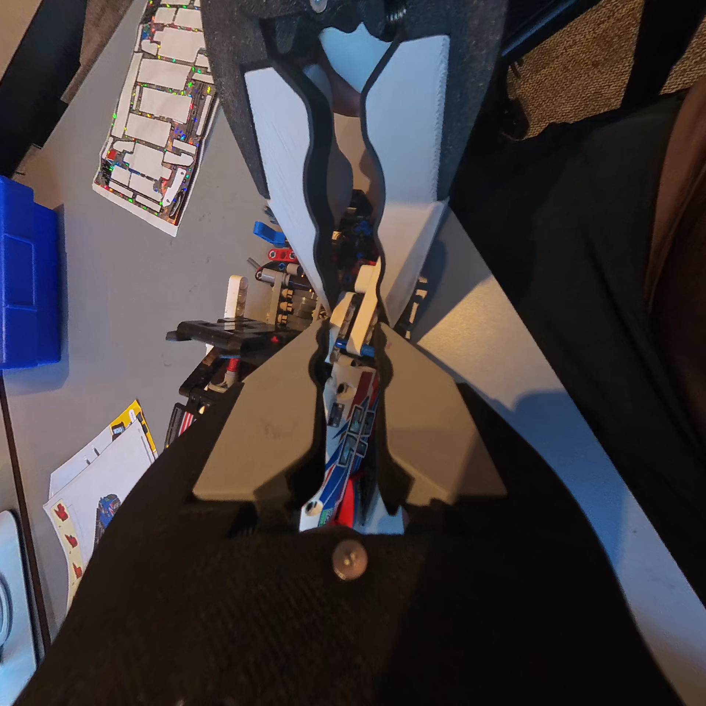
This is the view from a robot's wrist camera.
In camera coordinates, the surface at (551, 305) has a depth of nine inches.
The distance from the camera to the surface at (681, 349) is seven inches.
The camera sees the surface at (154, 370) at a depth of eleven inches.
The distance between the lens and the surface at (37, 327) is thirteen inches.
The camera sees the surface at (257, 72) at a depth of four inches.
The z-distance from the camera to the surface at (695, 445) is seven inches.
